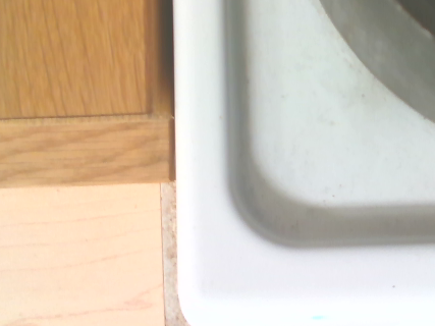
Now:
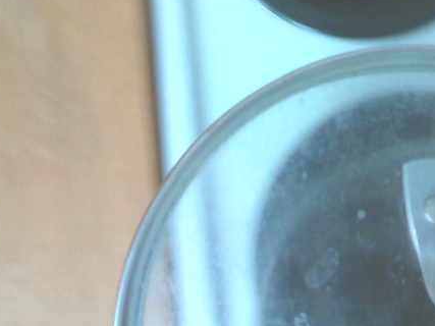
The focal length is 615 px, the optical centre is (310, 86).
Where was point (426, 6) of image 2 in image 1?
out of view
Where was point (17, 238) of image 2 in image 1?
out of view
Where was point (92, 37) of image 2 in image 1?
out of view
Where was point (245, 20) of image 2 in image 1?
out of view
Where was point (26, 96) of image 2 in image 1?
out of view
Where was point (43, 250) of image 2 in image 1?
out of view
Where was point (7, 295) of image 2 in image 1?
out of view
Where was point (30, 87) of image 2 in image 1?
out of view
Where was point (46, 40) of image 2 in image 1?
out of view
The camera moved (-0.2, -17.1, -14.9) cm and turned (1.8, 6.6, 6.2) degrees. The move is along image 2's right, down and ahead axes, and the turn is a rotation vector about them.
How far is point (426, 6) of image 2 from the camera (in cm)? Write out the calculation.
Match in image 1: out of view, so can't triangulate
Depth ≈ 36.3 cm
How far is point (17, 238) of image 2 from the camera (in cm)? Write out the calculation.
Match in image 1: out of view, so can't triangulate
Depth ≈ 34.8 cm
